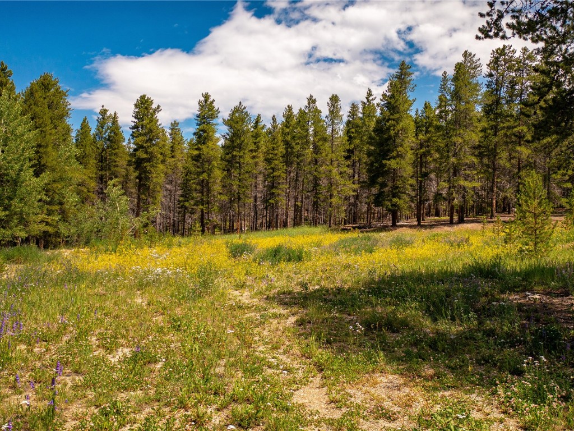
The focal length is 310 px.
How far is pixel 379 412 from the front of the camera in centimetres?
369

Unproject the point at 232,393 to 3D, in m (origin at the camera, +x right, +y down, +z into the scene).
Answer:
(-0.71, 2.35, 4.07)

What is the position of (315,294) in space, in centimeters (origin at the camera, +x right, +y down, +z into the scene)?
(86, 232, 907)

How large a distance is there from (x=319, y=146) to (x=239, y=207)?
12.3 meters

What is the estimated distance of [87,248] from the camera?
15.6 meters

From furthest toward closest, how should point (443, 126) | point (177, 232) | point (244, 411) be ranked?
point (177, 232) → point (443, 126) → point (244, 411)

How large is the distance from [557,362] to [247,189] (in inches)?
1258

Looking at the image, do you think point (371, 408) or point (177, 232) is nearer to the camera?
point (371, 408)

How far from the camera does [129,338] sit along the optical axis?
222 inches

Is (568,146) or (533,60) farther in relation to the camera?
(533,60)

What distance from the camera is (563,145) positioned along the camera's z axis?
7887mm

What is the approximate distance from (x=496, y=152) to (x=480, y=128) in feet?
9.68

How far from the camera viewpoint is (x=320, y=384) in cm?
446

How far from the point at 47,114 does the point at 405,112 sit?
101ft

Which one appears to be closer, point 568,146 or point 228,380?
point 228,380

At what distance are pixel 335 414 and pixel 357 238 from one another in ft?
54.8

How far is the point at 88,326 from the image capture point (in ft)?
19.2

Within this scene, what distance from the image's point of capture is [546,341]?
509cm

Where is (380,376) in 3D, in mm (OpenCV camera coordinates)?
(1427, 2433, 4656)

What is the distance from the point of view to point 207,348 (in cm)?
541

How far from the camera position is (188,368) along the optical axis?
461 cm

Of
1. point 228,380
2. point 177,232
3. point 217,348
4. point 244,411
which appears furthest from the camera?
point 177,232

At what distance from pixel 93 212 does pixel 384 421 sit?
27.9 metres
